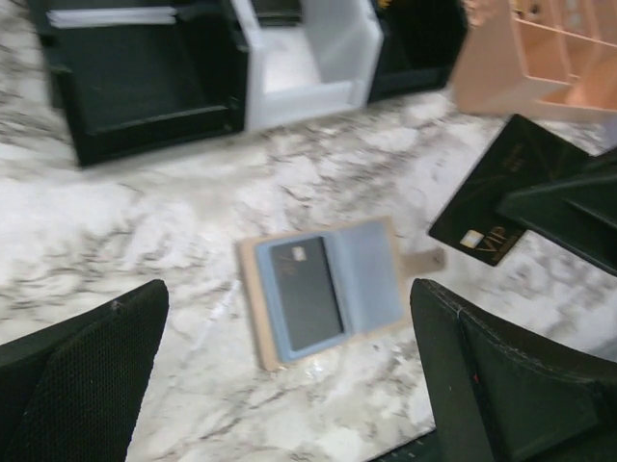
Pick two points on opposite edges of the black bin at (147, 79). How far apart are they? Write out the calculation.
Real size ~ 12.0 cm
Edges: (50, 84), (245, 40)
Size in the image = sqrt((245 - 50)**2 + (84 - 40)**2) = 200 px
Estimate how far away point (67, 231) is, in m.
0.278
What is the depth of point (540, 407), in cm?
6.9
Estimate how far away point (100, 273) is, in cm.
28.4
